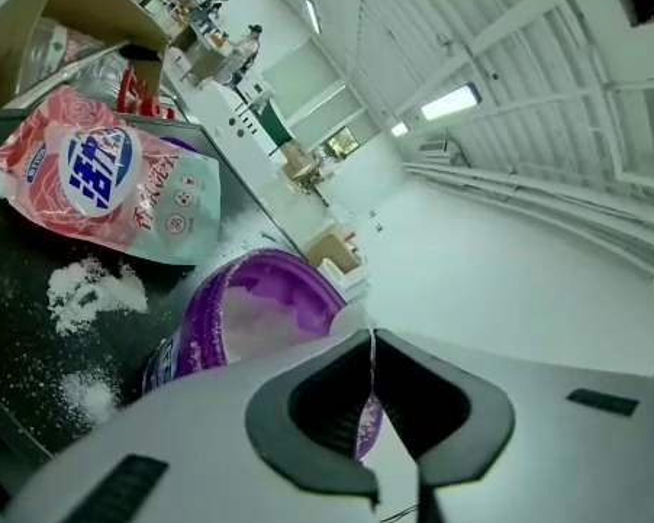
### Give the depth of the bowl at pixel (245,319) relative to the camera.
1: 0.3 meters
2: 0.6 meters
3: 0.9 meters
4: 0.2 meters
4

### Which one's further back, pixel (429,364) or pixel (241,297)?
1: pixel (241,297)
2: pixel (429,364)
1

### Guess how far pixel (493,284) is from the lens.
1: 1.5 meters
2: 3.1 meters
1

